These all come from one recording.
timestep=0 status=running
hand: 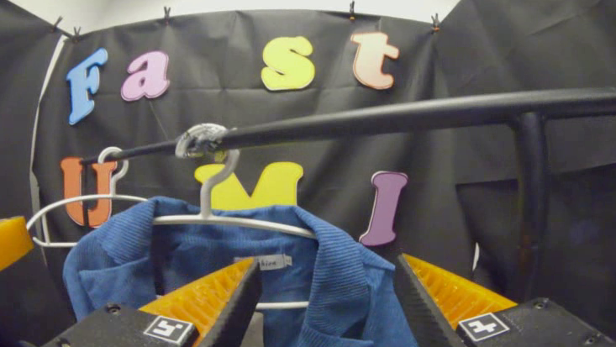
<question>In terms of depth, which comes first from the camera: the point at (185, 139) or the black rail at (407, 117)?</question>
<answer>black rail at (407, 117)</answer>
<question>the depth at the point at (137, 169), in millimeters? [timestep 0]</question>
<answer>815</answer>
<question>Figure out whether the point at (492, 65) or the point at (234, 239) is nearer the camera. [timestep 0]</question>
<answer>point at (234, 239)</answer>
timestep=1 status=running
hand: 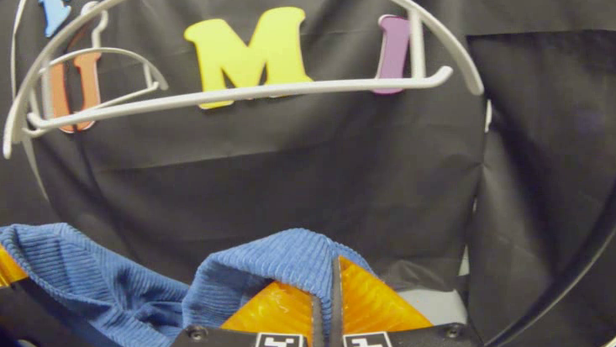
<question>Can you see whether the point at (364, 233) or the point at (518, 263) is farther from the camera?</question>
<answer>point at (364, 233)</answer>
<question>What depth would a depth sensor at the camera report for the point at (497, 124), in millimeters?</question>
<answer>617</answer>
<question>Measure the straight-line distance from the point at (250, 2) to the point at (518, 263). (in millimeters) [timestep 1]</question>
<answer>1180</answer>
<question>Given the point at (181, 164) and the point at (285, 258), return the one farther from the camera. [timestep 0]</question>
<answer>point at (181, 164)</answer>
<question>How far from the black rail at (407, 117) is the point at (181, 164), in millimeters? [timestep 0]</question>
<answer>842</answer>
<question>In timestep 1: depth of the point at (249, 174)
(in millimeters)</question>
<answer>882</answer>
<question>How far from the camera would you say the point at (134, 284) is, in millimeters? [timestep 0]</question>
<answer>169</answer>
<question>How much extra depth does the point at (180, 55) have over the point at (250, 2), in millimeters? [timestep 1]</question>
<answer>99</answer>
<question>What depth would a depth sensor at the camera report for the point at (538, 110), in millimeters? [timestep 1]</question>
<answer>440</answer>
